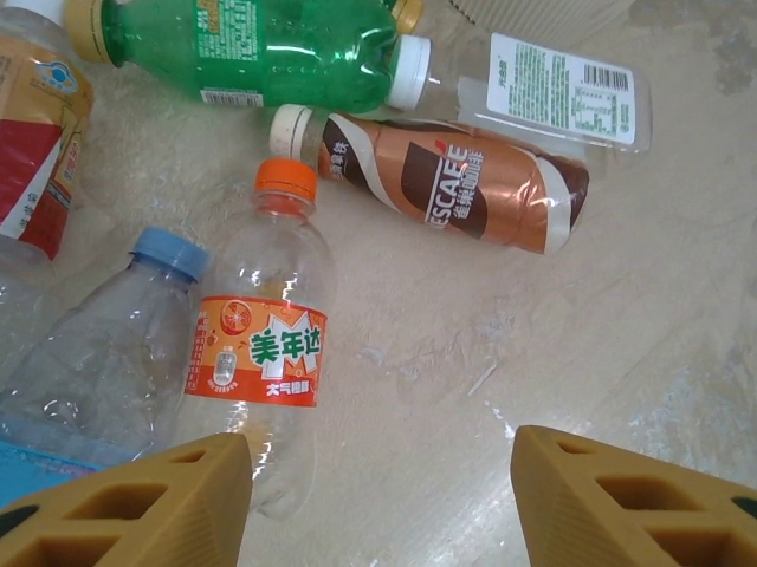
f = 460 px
Imagine showing someone this image flipped left-to-right; which object would they see farther right, the white label at (x=556, y=89) or the labelled bottle at (x=90, y=401)? Answer: The labelled bottle
Seen from the wrist camera, if the white label at (x=556, y=89) were carried over to a box held by the gripper, which way would the white label at (x=556, y=89) move, right or left? Answer: Left
Is the labelled bottle at (x=90, y=401) inside a full-height crop that spans from the image's left edge to the gripper? Answer: Yes
To guide a person at the camera from the green bottle at (x=230, y=52) to the blue label at (x=27, y=471), do I say go left or right? Answer: Left
Pick the item nearer the photo's left edge: the blue label at (x=27, y=471) or the green bottle at (x=230, y=52)? Answer: The blue label
If y increases upward from the bottom of the image, is the y of the green bottle at (x=230, y=52) minus the y of the labelled bottle at (x=90, y=401) negative or positive? Answer: Positive
